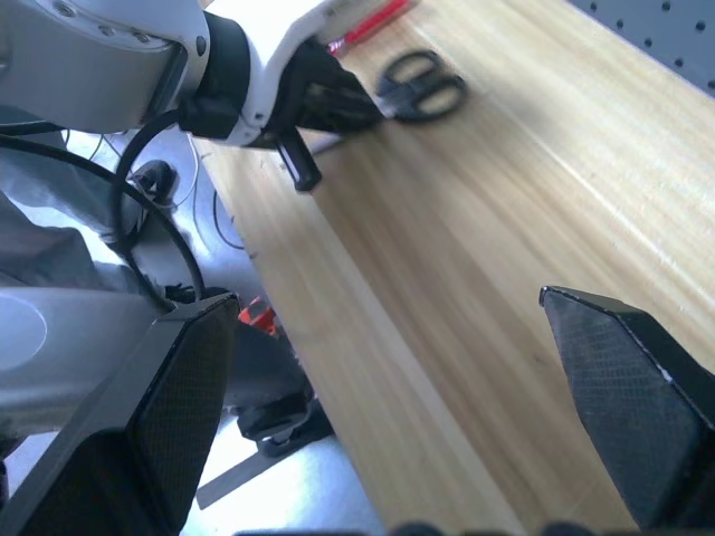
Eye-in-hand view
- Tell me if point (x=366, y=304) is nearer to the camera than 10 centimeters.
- no
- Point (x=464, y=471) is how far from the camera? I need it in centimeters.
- I'd say 20.8 centimeters.
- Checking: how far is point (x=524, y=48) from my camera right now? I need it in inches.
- It's about 12.0 inches away.
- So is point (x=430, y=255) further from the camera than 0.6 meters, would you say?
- no
